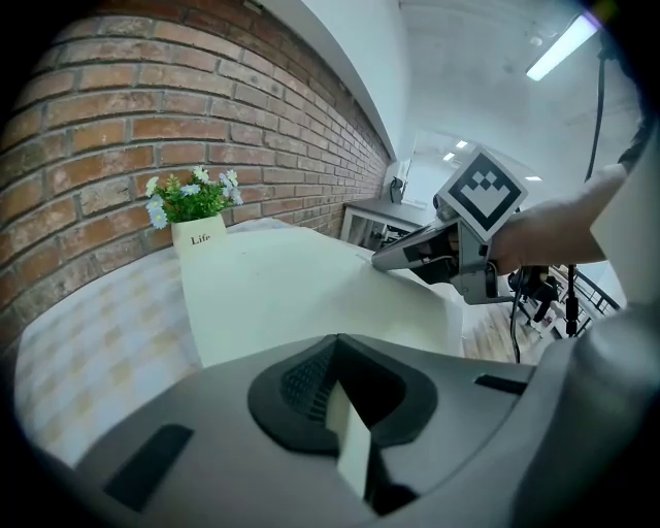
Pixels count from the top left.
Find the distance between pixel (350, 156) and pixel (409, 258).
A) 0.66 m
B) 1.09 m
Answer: B
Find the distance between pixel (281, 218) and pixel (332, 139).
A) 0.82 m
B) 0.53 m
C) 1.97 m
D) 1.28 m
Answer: B
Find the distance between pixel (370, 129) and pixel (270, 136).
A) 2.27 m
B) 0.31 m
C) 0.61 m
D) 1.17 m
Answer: D
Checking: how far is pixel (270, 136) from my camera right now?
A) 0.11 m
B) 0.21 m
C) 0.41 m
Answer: C
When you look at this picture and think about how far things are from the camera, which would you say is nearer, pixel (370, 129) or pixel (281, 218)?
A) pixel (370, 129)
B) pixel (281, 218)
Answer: B
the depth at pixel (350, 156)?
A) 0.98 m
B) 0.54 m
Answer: A
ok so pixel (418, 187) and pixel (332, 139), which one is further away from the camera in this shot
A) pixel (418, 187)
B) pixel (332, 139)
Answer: A
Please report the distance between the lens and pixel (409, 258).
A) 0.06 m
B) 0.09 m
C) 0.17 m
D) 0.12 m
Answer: C
